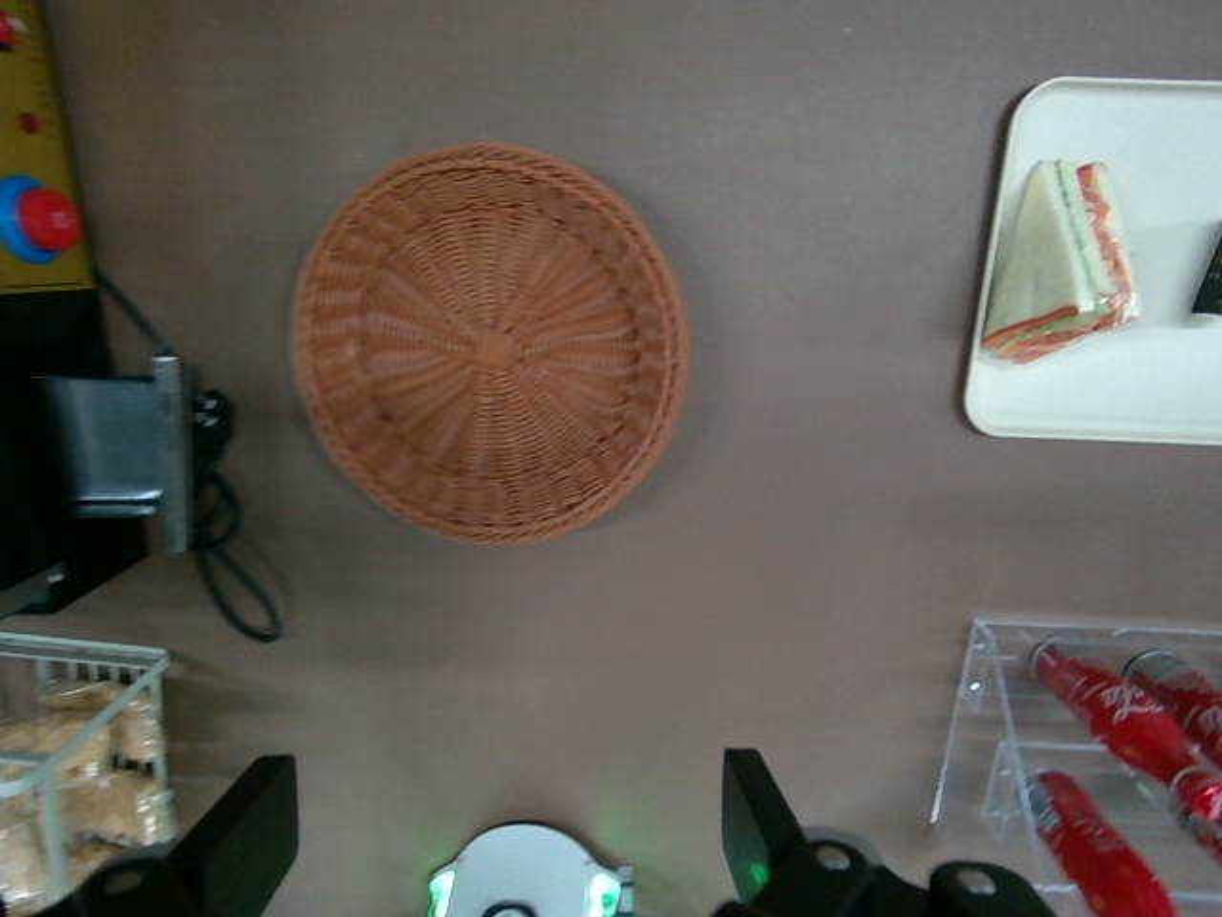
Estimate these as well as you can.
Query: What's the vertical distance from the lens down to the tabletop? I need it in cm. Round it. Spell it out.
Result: Sixty centimetres.
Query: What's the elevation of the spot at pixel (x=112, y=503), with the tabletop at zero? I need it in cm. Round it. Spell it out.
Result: Nine centimetres.
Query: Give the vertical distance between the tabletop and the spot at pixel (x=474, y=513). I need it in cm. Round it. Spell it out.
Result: Four centimetres.
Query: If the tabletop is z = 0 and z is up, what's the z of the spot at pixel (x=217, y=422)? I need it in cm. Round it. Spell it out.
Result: Three centimetres.
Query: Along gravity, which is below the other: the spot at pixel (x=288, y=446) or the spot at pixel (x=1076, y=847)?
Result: The spot at pixel (x=288, y=446).
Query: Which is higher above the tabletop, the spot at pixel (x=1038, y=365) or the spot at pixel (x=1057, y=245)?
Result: The spot at pixel (x=1057, y=245).
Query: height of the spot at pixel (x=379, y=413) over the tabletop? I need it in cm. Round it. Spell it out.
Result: Two centimetres.
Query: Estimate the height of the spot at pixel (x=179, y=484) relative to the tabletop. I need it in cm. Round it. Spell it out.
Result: Eight centimetres.
